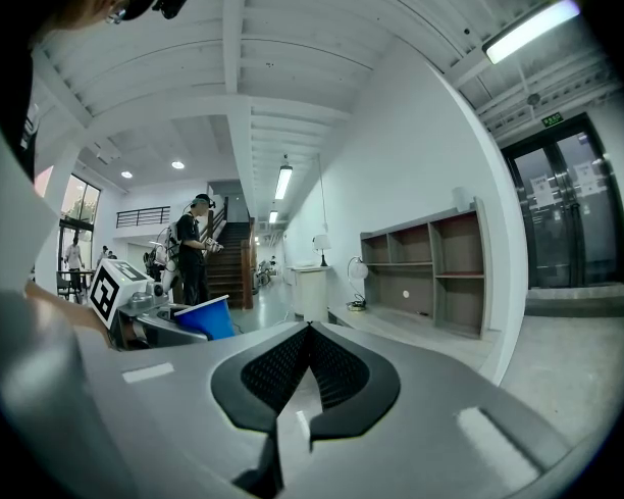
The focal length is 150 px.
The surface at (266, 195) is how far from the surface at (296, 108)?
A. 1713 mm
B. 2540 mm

B.

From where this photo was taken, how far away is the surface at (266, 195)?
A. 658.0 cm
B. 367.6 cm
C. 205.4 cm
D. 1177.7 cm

B.

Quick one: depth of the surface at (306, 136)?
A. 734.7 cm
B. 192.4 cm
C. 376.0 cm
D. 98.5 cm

B.

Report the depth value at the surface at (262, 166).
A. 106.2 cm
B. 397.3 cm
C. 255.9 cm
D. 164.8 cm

C.

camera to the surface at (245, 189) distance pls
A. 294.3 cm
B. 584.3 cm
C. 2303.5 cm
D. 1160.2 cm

A.

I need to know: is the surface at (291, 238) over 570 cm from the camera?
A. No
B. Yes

A.

